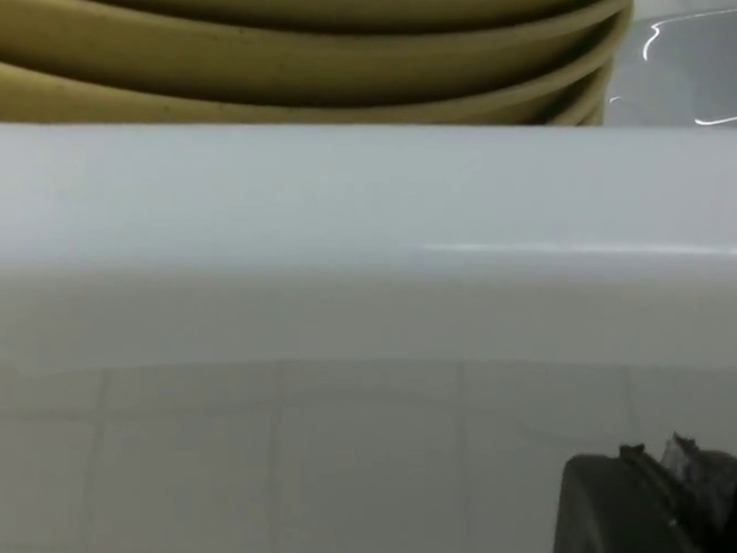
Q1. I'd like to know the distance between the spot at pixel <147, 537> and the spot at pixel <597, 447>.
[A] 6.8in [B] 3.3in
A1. B

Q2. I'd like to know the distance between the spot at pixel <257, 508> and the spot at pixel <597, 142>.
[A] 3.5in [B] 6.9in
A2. A

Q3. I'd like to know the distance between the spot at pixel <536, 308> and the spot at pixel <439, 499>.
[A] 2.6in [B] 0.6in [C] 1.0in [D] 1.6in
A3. A

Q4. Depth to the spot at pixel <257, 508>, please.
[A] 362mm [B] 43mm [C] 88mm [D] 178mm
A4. D

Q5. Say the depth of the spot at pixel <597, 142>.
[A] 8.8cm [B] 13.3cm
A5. B

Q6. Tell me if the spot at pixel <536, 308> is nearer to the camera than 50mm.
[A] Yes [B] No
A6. B

